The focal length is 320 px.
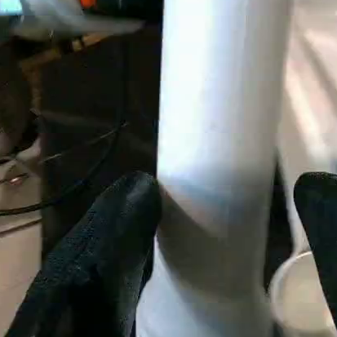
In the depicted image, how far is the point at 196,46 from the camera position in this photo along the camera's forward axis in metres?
0.085

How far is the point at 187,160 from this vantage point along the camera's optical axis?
0.090 m

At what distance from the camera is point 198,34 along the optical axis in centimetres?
8.4

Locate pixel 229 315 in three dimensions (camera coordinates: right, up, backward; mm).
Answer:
(19, -47, -101)

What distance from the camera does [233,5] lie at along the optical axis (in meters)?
0.080

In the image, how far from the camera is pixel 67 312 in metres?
0.061

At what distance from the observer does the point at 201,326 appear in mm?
101

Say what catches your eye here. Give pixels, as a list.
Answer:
- corner socket [302, 307]

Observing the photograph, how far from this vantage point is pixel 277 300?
0.196 metres

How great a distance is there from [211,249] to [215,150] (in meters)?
0.031

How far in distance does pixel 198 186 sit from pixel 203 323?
45 millimetres

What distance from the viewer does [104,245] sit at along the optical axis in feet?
0.235

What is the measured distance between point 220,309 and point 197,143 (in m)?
0.053

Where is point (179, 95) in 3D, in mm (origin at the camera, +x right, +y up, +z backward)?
(3, 20, -90)
